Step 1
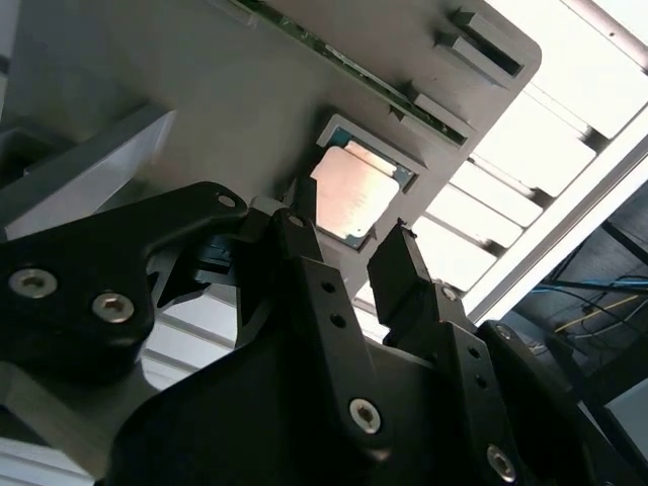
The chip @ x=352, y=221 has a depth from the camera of 21.5 centimeters.
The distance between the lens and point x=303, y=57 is 18.7 centimeters.
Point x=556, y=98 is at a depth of 20.4 centimeters.
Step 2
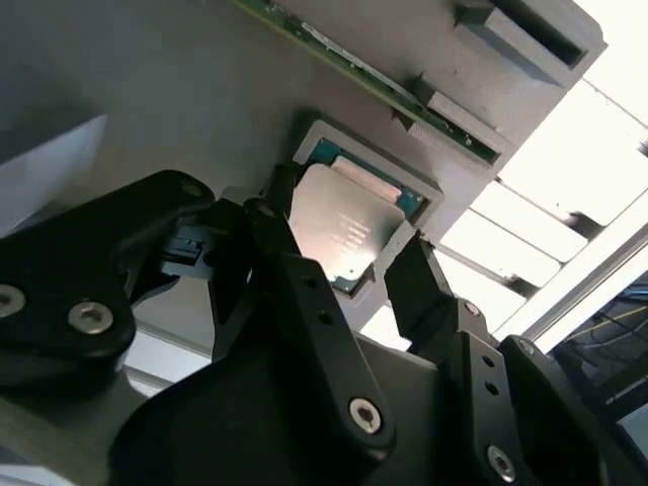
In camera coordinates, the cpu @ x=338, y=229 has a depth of 15.6 centimeters.
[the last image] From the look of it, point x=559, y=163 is 16.5 centimeters from the camera.
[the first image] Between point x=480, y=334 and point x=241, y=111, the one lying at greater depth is point x=241, y=111.
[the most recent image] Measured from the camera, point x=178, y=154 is 15.6 centimeters away.
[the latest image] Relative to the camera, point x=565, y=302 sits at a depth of 20.4 centimeters.
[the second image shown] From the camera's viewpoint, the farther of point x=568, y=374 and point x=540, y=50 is point x=568, y=374.
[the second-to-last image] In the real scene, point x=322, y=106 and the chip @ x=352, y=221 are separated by 6.1 centimeters, point to point.
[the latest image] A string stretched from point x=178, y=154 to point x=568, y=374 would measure 141.8 centimeters.
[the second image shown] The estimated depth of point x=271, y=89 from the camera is 14.4 centimeters.
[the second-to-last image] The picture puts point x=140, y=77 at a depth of 19.2 centimeters.
